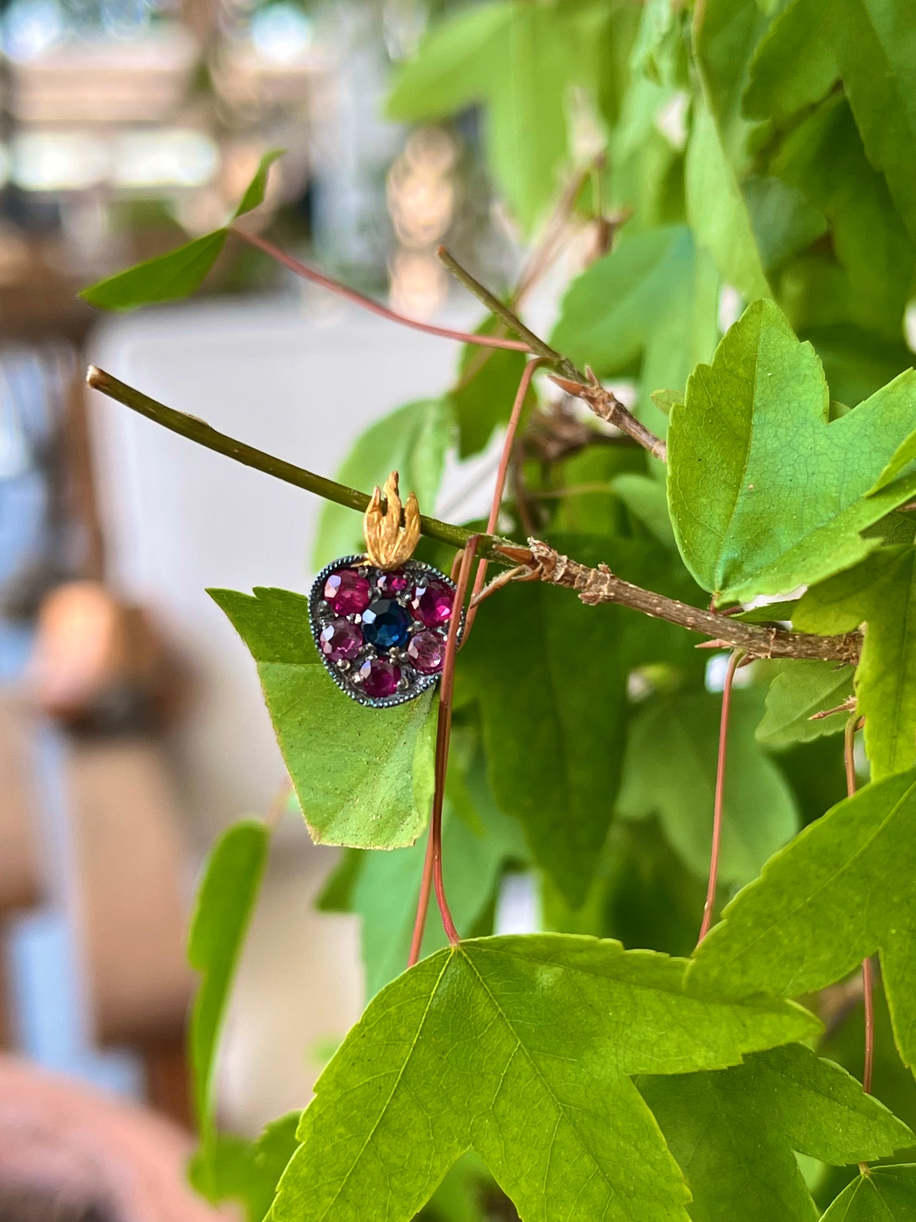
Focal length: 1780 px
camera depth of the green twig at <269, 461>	13.7 centimetres.
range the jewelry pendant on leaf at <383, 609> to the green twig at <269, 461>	1.6 centimetres.
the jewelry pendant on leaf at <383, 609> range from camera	14.5 centimetres.
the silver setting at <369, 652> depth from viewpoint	14.4 centimetres.
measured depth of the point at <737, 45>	17.6 centimetres.
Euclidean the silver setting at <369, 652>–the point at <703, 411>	3.3 centimetres.
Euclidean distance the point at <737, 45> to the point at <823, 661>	6.6 centimetres.
